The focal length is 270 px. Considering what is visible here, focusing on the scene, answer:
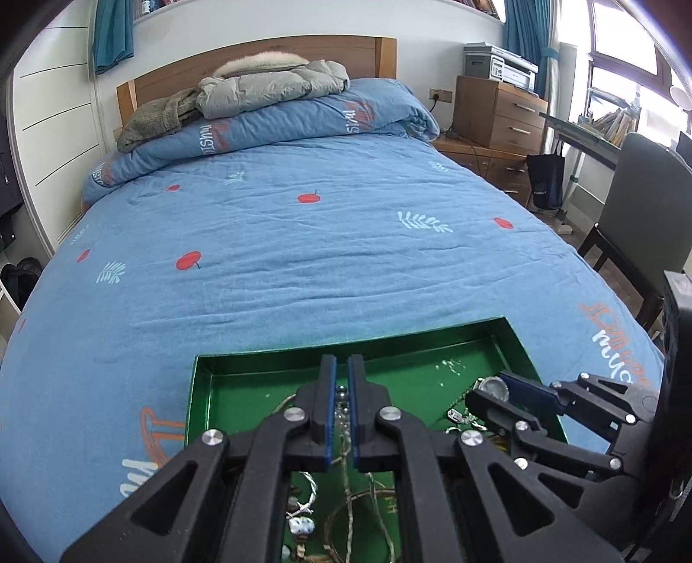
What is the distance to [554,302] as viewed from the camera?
0.291 metres

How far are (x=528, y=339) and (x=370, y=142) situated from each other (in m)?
0.831

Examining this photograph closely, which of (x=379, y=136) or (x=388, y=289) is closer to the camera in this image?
(x=388, y=289)

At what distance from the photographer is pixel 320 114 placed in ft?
2.708

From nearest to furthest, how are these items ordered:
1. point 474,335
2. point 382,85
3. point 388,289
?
point 474,335
point 388,289
point 382,85

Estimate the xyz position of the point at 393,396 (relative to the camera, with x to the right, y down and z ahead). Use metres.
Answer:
(0.044, 0.090, 0.213)

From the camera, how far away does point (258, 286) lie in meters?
0.315

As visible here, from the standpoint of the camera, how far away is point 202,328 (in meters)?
0.264

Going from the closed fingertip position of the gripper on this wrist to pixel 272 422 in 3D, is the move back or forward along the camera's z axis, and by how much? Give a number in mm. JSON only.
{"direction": "back", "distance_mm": 56}

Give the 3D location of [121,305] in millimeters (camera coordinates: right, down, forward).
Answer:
(-323, 19, 288)

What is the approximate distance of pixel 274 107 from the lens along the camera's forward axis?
78.4 cm

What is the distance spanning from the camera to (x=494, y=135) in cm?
111.8

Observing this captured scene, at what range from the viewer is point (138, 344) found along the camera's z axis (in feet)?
0.798

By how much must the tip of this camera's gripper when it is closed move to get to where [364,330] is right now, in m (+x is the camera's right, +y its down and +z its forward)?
(0.022, 0.004, 0.138)

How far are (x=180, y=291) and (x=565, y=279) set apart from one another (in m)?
0.586

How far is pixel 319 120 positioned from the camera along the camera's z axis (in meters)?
0.834

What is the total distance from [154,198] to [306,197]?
46.4cm

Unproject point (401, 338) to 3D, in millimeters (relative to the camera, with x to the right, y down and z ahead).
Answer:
(51, 40, 224)

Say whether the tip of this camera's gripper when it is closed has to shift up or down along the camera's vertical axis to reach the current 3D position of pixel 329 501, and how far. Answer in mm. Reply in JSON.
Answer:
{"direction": "down", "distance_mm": 118}

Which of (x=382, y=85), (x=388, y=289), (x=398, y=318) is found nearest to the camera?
(x=398, y=318)

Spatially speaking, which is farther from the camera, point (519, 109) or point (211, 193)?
point (519, 109)

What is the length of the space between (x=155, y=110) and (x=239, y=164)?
1.735ft

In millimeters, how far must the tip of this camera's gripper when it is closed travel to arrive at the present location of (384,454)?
67

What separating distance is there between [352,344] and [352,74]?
1.453m

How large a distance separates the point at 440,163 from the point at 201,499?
87.6cm

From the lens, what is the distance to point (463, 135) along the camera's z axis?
52.95 inches

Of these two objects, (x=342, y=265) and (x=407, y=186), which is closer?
(x=342, y=265)
